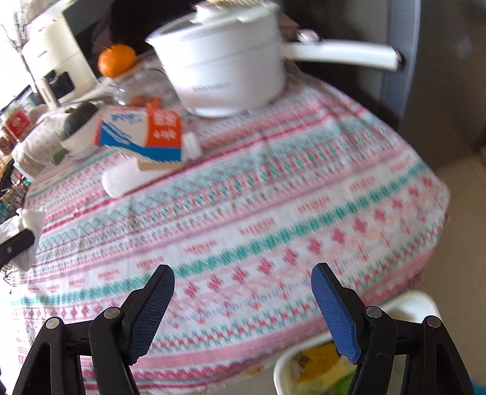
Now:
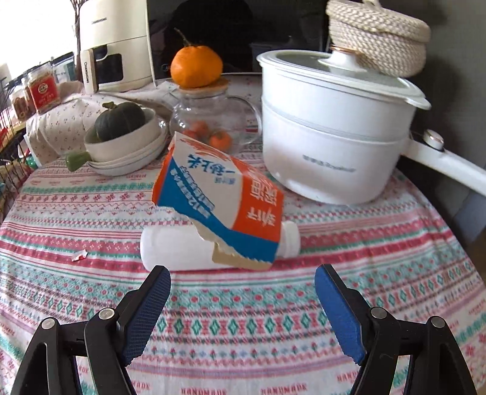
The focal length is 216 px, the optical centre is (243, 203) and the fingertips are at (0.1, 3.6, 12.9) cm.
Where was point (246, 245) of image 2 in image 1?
[156, 153]
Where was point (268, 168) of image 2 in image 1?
[184, 108]
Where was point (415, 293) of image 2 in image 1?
[313, 157]
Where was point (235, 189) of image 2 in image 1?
[143, 124]
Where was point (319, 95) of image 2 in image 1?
[187, 45]
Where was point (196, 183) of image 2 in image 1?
[118, 128]
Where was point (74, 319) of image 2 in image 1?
[75, 252]
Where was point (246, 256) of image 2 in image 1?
[158, 160]
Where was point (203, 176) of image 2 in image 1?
[122, 123]
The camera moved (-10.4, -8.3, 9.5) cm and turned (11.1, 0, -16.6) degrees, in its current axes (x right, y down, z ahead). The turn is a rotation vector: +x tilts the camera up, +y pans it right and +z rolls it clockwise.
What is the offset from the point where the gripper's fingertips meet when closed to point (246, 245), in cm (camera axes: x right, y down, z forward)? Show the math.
Same point in image 1: (156, 153)
Lens distortion: too large to triangulate
Depth by eye: about 18.7 cm
Right of the camera = (x - centre x) * depth / focal length = (246 - 243) * 18.7 / 216 = 0.3 cm
Down from the camera = (y - centre y) * depth / focal length = (245 - 203) * 18.7 / 216 = 3.6 cm
From the fingertips = (right, down, depth) - fingertips = (0.3, 3.6, 18.7) - (0.1, 3.6, 12.9) = (0.2, 0.0, 5.8) cm
If I closed now, would that point be between the fingertips? no
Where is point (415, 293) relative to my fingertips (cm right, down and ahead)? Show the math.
Same point in image 1: (313, 157)
Lens distortion: too large to triangulate
Depth by eye: about 18.1 cm
Right of the camera: about 20.7 cm
Down from the camera: about 10.8 cm
From the fingertips = (right, down, depth) - fingertips = (20.7, 10.8, 18.1) - (0.1, 3.6, 12.9) = (20.6, 7.2, 5.2) cm
If I closed now, would that point be between the fingertips? no
